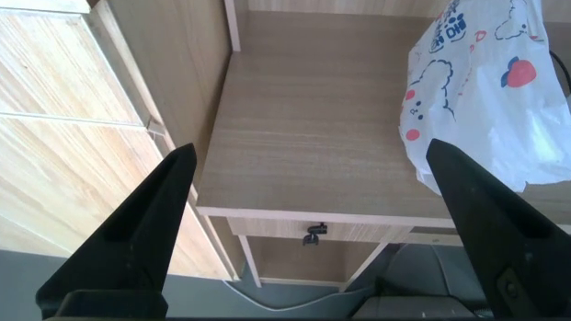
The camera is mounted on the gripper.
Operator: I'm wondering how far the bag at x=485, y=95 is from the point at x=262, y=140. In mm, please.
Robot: 287
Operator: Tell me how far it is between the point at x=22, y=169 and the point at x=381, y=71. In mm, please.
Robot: 609
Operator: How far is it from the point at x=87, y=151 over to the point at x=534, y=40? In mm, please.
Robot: 515
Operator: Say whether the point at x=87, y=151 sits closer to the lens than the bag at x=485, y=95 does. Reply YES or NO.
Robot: NO
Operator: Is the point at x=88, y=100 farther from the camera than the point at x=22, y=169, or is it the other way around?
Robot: point at x=22, y=169
